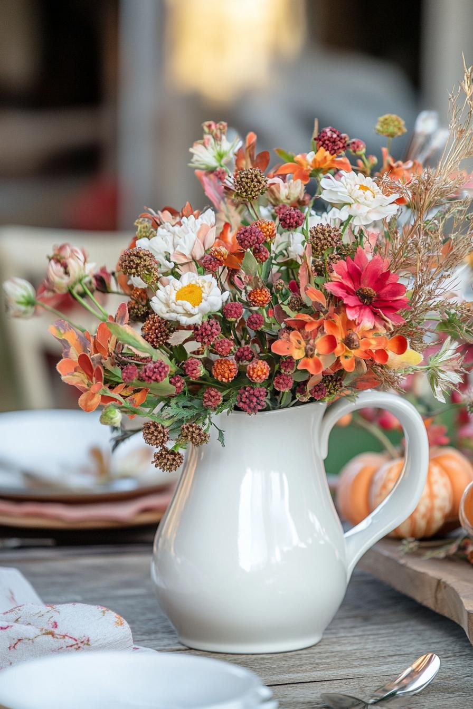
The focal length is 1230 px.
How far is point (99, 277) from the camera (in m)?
1.028
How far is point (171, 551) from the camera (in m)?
0.992
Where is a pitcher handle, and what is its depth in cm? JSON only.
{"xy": [404, 481], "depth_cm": 103.5}
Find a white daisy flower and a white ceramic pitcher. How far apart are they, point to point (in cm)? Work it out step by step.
White daisy flower: pixel (181, 239), depth ~ 92.3 cm
White ceramic pitcher: pixel (271, 529), depth ~ 97.3 cm
Offset across the image ~ 23.6 cm
Depth offset = 97.3 - 92.3 = 5.0 cm
Total distance = sqrt(offset across the image**2 + depth offset**2) = sqrt(23.6**2 + 5.0**2) = 24.1 cm
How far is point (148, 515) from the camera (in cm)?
134.4
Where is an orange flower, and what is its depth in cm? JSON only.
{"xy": [91, 363], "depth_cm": 91.4}
